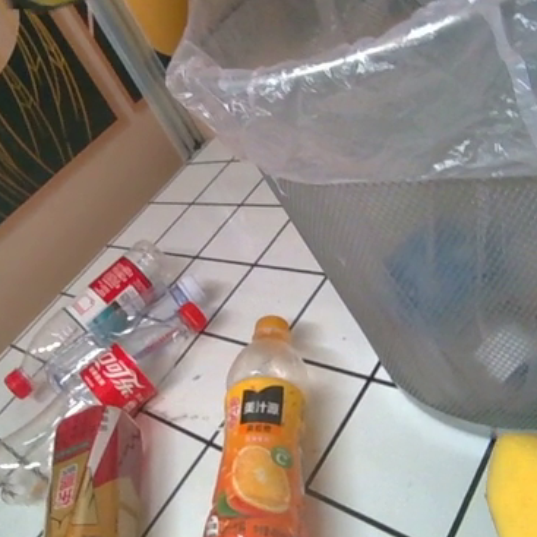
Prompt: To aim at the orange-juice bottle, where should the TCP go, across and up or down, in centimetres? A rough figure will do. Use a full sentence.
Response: Lining the jaws up with the orange-juice bottle requires a translation of 3 cm to the right and 22 cm down.

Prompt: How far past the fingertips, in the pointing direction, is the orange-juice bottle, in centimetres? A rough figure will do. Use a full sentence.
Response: Counting only the direction the gripper points, the orange-juice bottle is ahead of the jaw tips by 16 cm.

